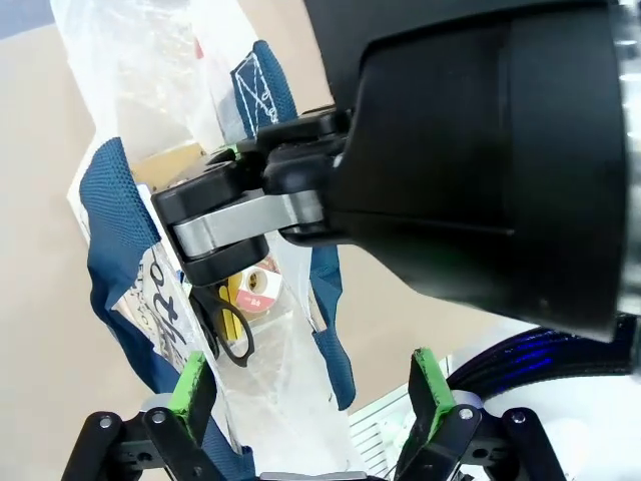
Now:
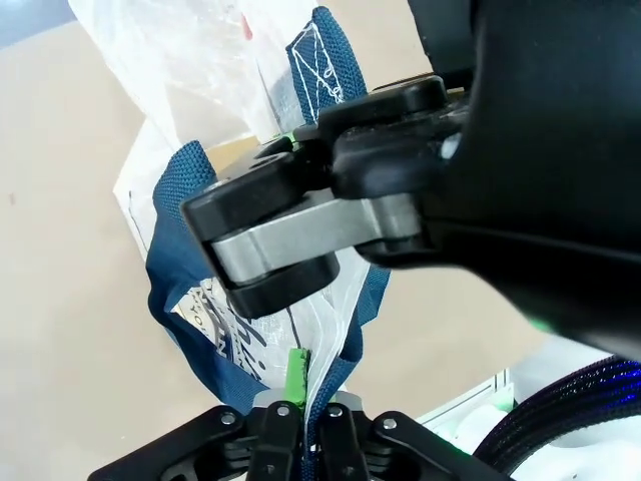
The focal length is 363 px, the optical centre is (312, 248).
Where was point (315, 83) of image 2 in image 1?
[255, 104]
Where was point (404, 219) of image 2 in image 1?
[312, 210]
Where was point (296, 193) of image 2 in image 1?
[237, 191]
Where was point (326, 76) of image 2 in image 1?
[263, 99]
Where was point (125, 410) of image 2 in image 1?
[71, 413]
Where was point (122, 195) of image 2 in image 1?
[75, 201]
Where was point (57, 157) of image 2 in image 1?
[12, 161]
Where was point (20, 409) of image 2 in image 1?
out of view
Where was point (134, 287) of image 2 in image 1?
[80, 290]
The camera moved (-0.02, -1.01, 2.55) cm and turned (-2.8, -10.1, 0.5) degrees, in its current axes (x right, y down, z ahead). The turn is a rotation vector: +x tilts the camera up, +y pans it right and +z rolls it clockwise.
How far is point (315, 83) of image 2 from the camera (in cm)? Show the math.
In image 1: (255, 104)
Lens distortion: too large to triangulate
Depth: about 12.2 cm
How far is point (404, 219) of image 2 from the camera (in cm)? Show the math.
In image 1: (312, 210)
Lens distortion: small
With the camera's turn undone = (312, 210) rotated by (2.8, 10.1, -0.5) degrees = (376, 191)
Parallax in x = 376 - 404 = -28 px
Pixels from centre = 376 - 312 = 64 px
Depth = (focal length * move right - pixels from centre * move ahead) / parallax = (363 * (-0.02) - 64 * 2.55) / (-28) = (-7.26 - 163.2) / (-28) = -170.46 / (-28) = 6.1 cm
